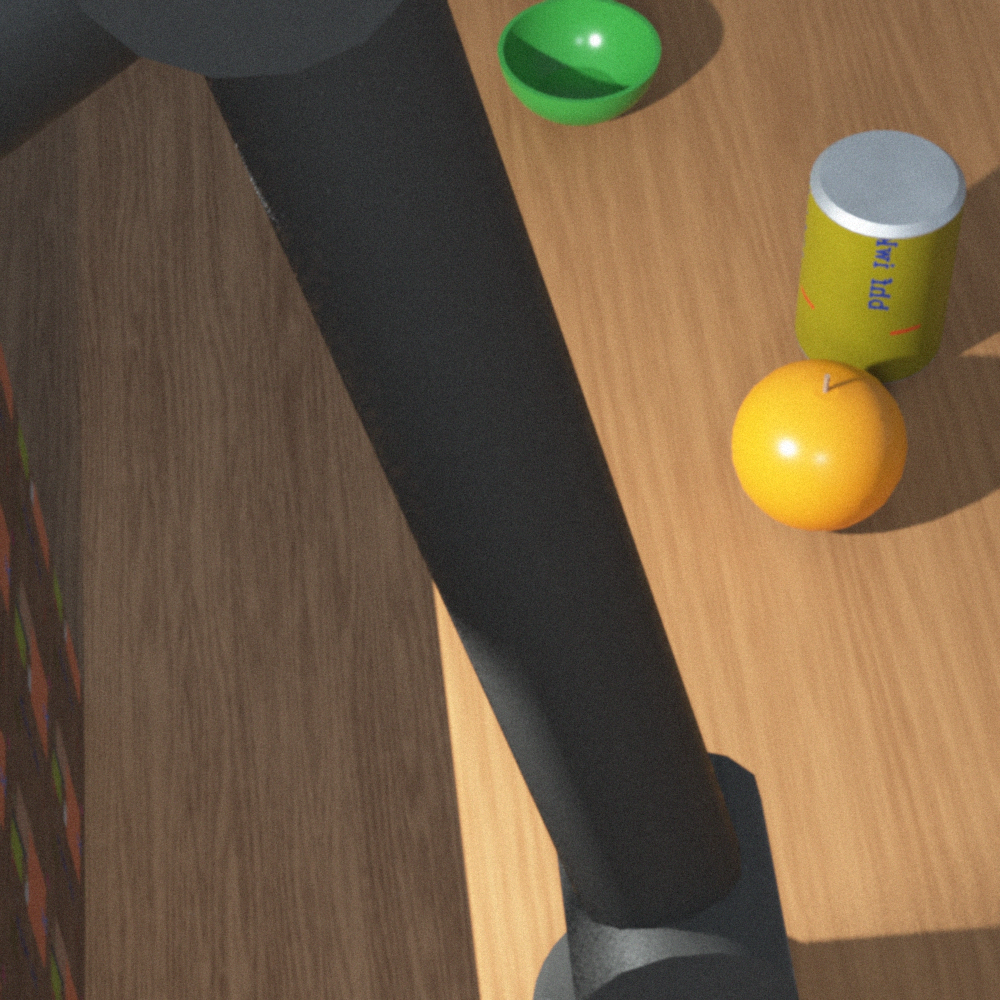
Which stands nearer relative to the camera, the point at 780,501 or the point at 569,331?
the point at 780,501

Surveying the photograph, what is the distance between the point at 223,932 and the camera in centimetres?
212.6

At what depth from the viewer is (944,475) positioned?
1256mm

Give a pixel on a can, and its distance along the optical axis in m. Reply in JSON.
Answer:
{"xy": [879, 253], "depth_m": 1.219}

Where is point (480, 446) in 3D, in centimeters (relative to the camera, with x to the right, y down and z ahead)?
(-0.5, -1.5, 71.8)

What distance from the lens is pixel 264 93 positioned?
61.6 cm

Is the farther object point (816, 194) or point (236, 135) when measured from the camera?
point (816, 194)

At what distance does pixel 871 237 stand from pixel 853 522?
13.4 centimetres

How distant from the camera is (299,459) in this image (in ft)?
8.05

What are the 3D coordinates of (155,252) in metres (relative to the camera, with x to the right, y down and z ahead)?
(-0.351, -0.252, 2.635)

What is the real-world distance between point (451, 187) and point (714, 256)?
28.15 inches

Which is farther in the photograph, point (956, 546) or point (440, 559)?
point (956, 546)

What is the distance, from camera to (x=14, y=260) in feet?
8.63

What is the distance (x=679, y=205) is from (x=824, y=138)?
96 mm

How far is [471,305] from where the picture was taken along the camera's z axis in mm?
680

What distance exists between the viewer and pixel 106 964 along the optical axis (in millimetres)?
2108

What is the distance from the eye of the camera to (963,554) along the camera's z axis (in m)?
1.22

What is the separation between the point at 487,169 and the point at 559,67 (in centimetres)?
79.7
